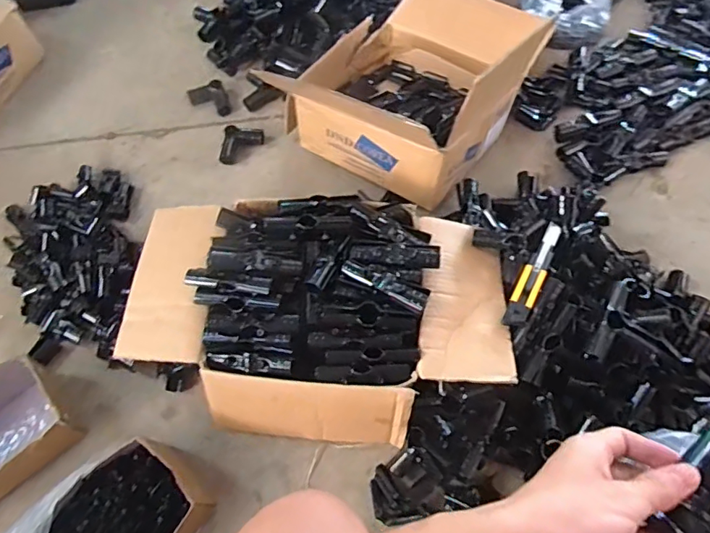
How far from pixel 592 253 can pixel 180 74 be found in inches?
36.16

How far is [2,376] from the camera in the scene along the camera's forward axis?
78.7cm

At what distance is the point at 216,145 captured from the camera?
1057 mm

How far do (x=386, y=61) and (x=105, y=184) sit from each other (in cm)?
64.2

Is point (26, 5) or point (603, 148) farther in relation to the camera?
point (26, 5)

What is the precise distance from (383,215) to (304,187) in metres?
0.295

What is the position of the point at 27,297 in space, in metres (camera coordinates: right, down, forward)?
(-0.589, 0.055, 0.890)

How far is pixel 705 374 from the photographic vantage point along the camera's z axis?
81.6cm

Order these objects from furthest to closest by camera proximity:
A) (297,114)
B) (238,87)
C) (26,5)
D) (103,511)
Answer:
(26,5)
(238,87)
(297,114)
(103,511)

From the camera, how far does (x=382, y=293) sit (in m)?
0.733

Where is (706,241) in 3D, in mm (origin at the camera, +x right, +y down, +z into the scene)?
(653, -47, 987)

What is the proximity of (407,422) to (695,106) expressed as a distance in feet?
2.901

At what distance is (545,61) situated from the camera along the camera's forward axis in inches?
45.47

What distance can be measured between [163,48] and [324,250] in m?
0.726

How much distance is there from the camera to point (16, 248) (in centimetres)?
92.9

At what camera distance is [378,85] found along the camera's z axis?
1050 mm

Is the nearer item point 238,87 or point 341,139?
point 341,139

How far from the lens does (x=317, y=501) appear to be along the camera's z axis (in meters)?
0.410

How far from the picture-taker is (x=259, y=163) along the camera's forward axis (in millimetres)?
1038

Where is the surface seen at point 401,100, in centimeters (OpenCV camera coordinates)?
(9.1, -33.1, 102.3)

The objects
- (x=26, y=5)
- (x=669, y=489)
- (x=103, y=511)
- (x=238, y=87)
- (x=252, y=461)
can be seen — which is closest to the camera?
(x=669, y=489)

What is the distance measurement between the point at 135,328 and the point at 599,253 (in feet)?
2.329

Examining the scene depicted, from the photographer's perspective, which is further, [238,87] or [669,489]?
[238,87]
